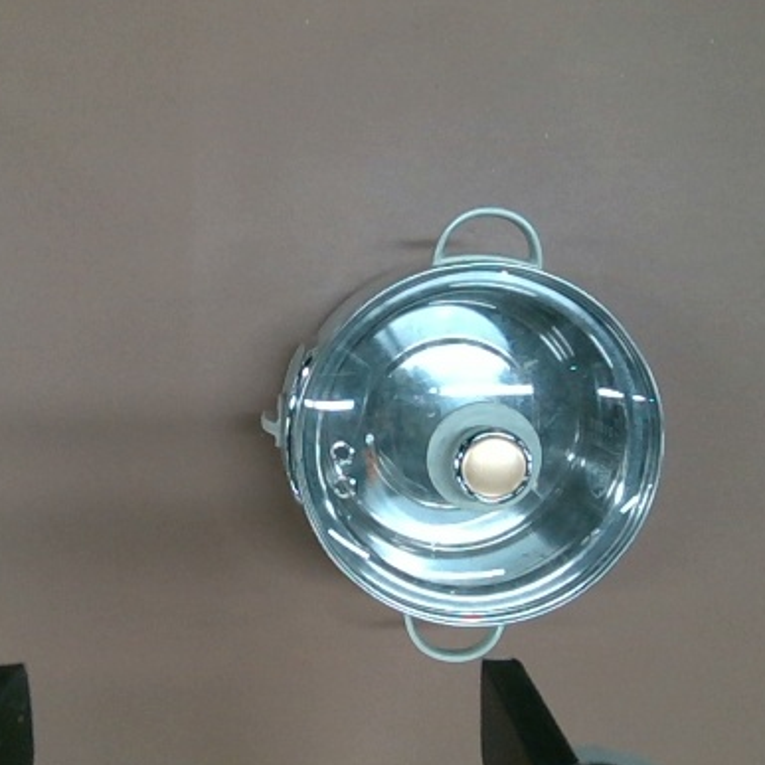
From the image, the width of the pot is estimated at 238 millimeters.
